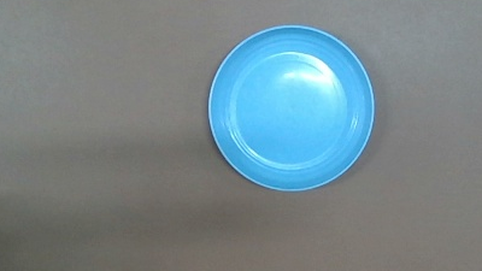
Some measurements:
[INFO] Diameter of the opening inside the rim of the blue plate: 185mm
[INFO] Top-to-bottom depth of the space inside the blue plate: 18mm
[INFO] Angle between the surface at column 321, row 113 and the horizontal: 0°
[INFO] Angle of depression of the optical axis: 81°
